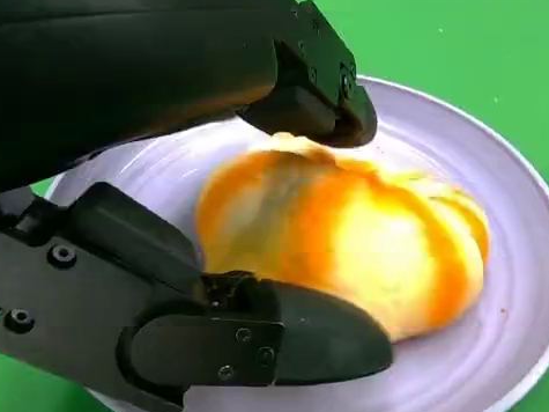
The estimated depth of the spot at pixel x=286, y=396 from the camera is fourteen centimetres.
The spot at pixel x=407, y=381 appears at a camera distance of fourteen centimetres.
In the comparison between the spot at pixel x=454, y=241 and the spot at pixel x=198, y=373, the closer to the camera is the spot at pixel x=198, y=373.
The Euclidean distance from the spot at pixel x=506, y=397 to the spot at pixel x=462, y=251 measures five centimetres.
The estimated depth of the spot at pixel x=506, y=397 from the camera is eleven centimetres.
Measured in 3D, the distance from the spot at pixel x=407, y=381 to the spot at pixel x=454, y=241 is five centimetres.
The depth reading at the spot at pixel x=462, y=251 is fourteen centimetres.
